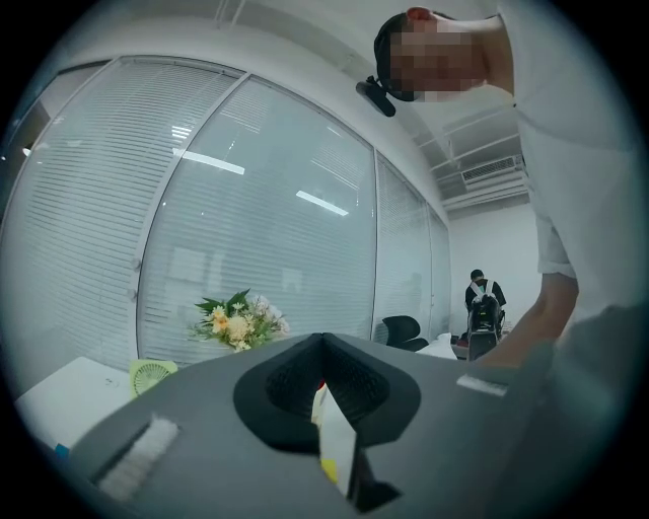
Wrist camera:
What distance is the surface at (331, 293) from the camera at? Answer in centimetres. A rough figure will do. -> around 73 centimetres
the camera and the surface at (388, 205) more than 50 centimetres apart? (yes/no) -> yes
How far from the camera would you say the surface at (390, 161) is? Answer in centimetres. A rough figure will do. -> around 124 centimetres
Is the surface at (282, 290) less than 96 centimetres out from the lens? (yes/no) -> yes
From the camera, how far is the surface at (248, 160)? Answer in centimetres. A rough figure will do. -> around 55 centimetres
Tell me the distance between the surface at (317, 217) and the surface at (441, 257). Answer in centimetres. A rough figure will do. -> around 205 centimetres
